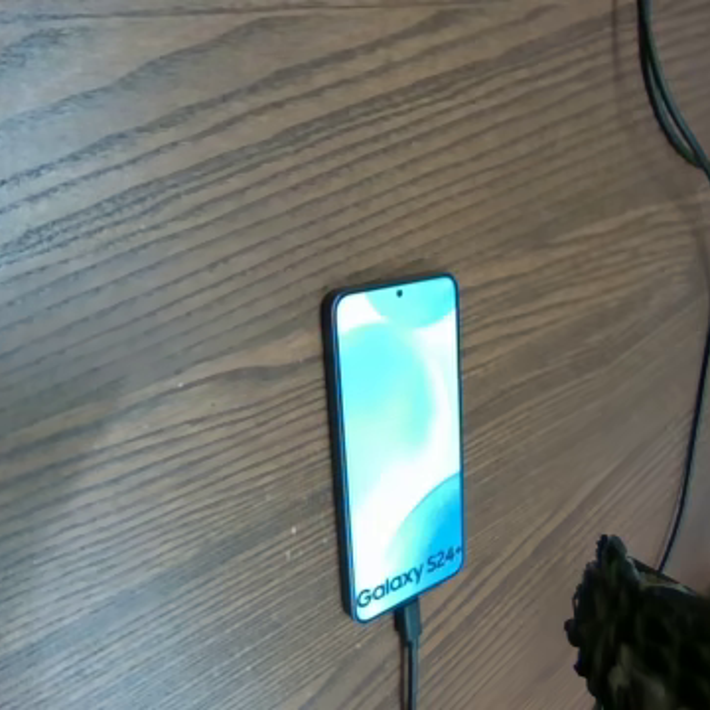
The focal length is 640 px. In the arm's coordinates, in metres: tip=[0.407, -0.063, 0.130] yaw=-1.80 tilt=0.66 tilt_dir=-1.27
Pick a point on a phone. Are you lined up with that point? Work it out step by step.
Phone: pixel (399, 444)
Spot straight below the gripper: (44, 406)
Offset right in the image ~ 0.155 m
Offset up in the image ~ -0.034 m
Image right, in the arm's axes = (cos(yaw), sin(yaw)) = (cos(-1.80), sin(-1.80)) = (-0.227, -0.974)
Image up, in the arm's axes = (-sin(yaw), cos(yaw)) = (0.974, -0.227)
Move = offset right * image right + offset up * image up = 0.155 * (-0.227, -0.974) + (-0.034) * (0.974, -0.227) = (-0.068, -0.143) m
Goal = tip + move = (0.407, -0.063) + (-0.068, -0.143) = (0.339, -0.206) m
Distance to move = sqrt((-0.068)**2 + (-0.143)**2) = 0.158 m
Lined up (within 0.02 m)? 0.158 >= 0.02, so no
